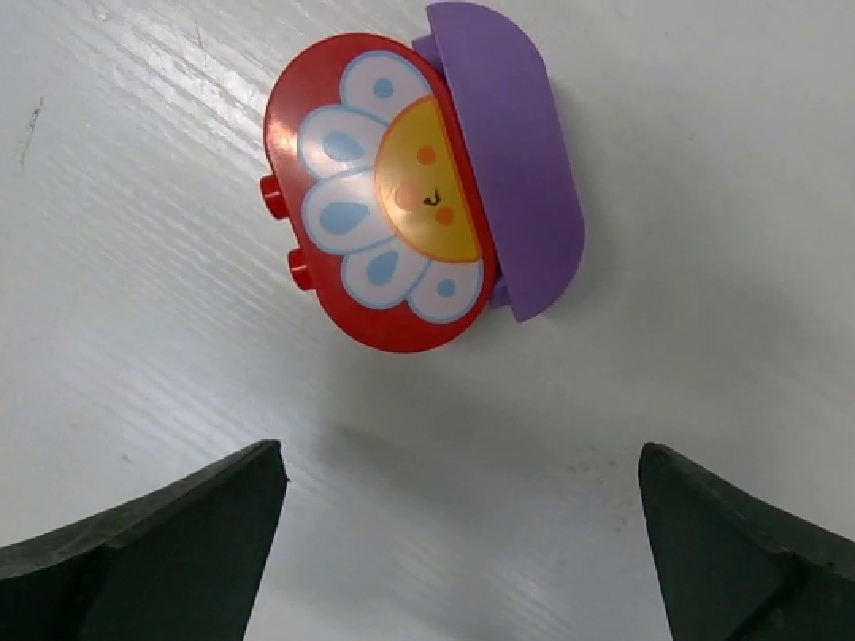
In this wrist-cam shot, is the round red lego near x=378, y=200 right of the fingers?

no

Quick check: fingertips to the round red lego near x=378, y=200, along the approach axis, how far (meters)? Round it.

0.02 m from the fingertips.

Work out how far left or right the purple lego near x=509, y=153 is from the claw. Answer in meters. Round it.

Around 0.01 m to the right.

How much does the wrist need to advance for the fingertips to be even with the purple lego near x=509, y=153 (meters)? Round it.

About 0.03 m along the axis.

